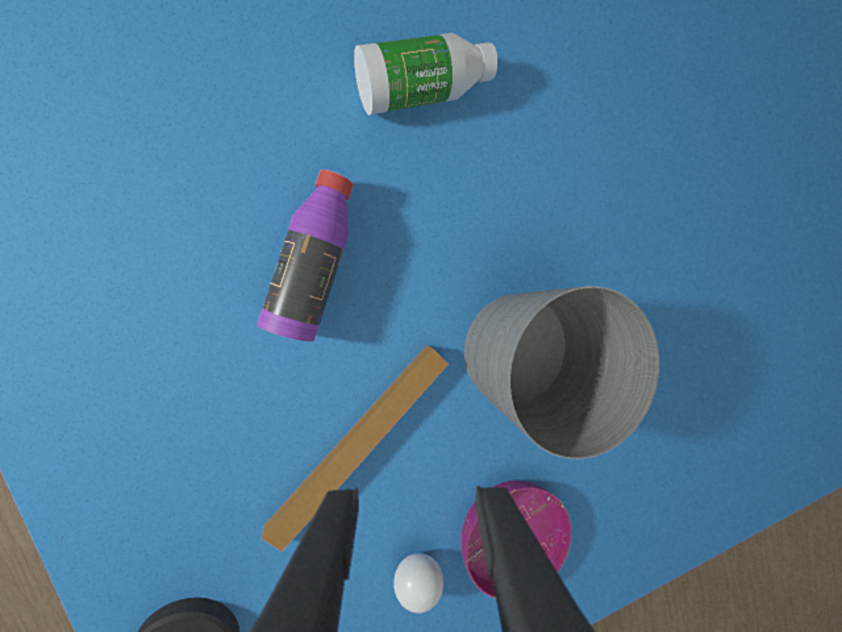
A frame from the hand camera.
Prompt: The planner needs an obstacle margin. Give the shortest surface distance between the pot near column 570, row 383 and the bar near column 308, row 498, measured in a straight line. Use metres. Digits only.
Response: 0.022

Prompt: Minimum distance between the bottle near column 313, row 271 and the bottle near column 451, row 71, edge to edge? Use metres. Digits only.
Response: 0.064

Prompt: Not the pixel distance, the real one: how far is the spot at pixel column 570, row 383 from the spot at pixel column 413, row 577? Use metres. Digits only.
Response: 0.247

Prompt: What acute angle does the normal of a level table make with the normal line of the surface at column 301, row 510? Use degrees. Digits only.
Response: 0

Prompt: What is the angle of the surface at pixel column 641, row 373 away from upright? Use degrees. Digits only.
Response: 4

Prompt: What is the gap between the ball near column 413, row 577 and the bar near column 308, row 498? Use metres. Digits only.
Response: 0.105

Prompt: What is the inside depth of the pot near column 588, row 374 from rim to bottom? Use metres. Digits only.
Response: 0.114

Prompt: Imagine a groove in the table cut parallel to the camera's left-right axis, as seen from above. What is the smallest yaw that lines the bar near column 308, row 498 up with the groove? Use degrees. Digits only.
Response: 46

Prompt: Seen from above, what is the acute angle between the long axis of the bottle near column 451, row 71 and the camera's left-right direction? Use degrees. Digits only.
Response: 15

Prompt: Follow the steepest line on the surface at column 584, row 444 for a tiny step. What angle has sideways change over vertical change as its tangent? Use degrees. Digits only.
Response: 4

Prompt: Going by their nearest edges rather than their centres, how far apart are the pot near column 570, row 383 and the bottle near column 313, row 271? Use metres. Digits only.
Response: 0.144

